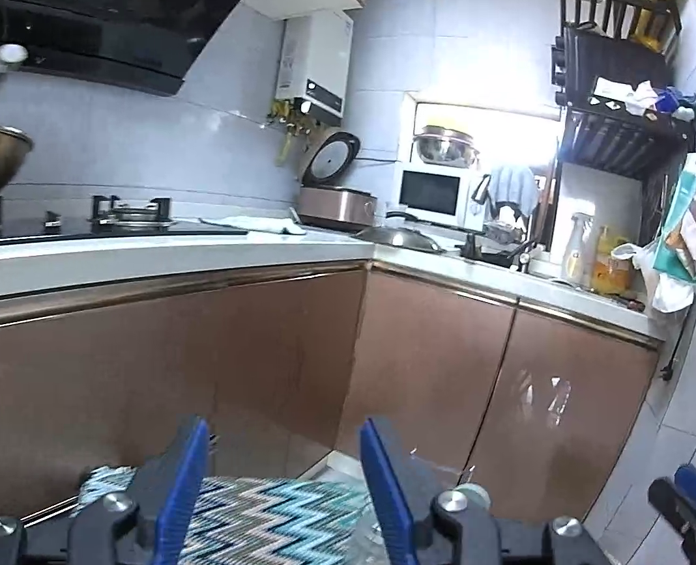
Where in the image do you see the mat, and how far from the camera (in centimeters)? <291, 534>, 45.1 cm
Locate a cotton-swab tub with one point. No cotton-swab tub in view, so I can't say.
